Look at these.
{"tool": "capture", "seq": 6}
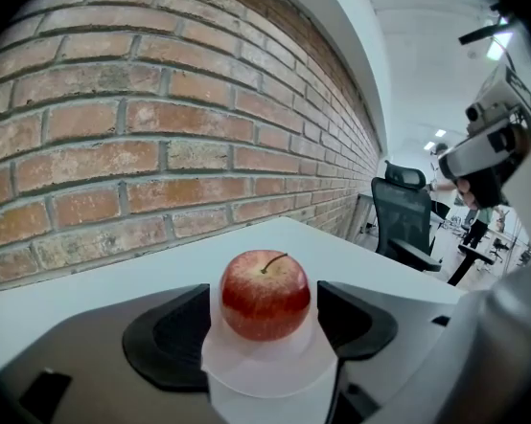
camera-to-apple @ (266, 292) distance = 6.9 cm.
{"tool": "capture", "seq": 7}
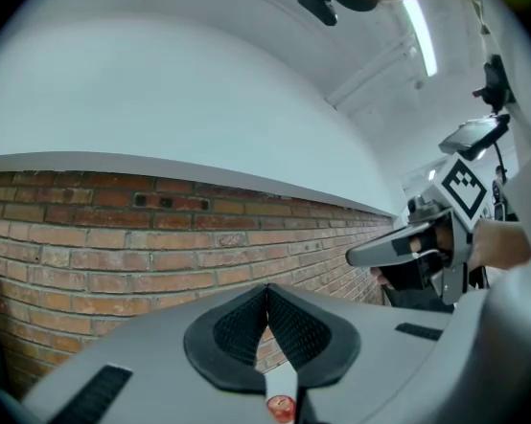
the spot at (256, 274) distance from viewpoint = 46.6 cm.
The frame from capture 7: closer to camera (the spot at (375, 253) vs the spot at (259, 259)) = The spot at (375, 253).
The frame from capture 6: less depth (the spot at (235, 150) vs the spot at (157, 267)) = The spot at (157, 267).
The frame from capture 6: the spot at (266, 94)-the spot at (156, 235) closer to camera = The spot at (156, 235).
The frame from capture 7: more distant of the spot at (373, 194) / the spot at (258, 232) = The spot at (373, 194).
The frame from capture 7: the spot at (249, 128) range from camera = 45.7 cm.
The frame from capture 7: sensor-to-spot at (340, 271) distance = 74.3 cm.
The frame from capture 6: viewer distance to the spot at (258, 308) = 6.6 cm.
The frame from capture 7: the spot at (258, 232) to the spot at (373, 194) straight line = 123.7 cm.
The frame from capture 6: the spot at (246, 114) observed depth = 26.0 cm.
